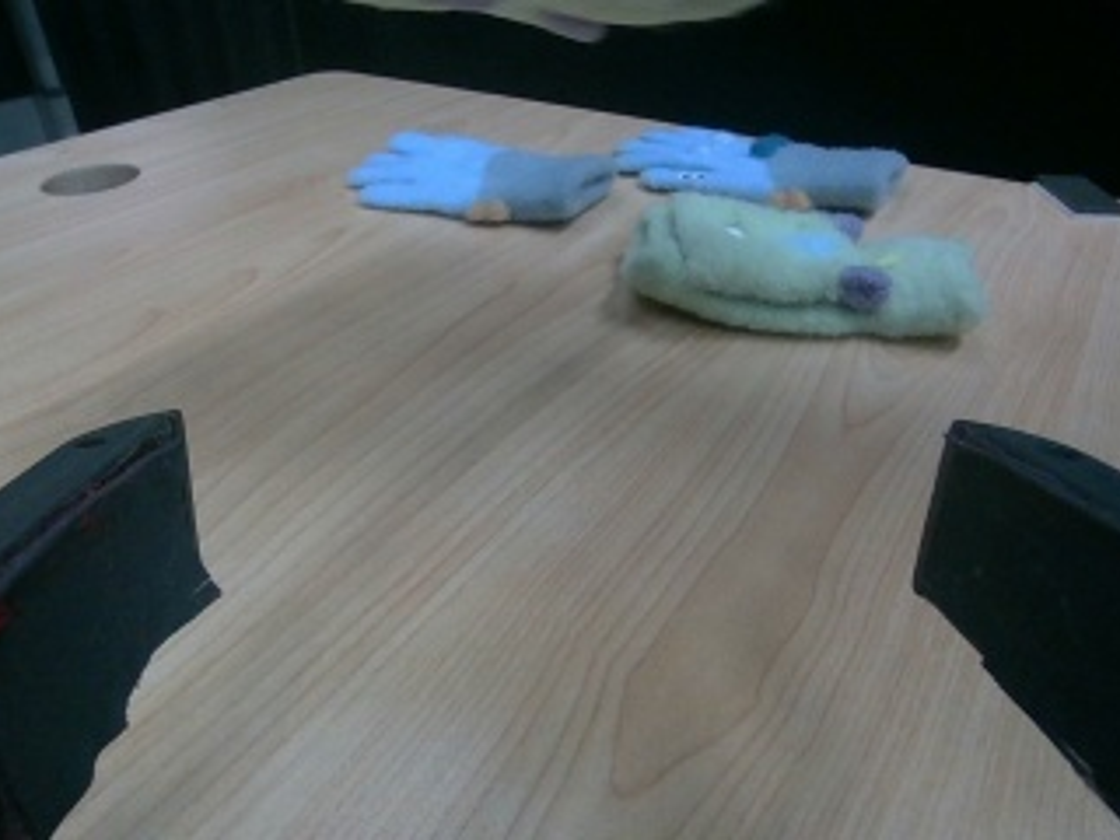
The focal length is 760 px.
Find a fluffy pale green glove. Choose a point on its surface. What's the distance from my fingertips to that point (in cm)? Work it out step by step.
Where the fingertips would meet: pixel (551, 471), depth ~ 11.4 cm
Fluffy pale green glove: pixel (757, 267), depth ~ 24.3 cm
Forward = object depth - fingertip depth = 24.3 - 11.4 = 12.9 cm
Right of the fingertips ~ 7.7 cm
Down from the fingertips ~ -5.7 cm
Total distance = sqrt(forward**2 + right**2 + down**2) = sqrt(12.9**2 + 7.7**2 + (-5.7)**2) = 16.1 cm
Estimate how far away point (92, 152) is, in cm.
44.3
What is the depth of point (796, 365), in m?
0.237
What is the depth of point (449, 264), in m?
0.303
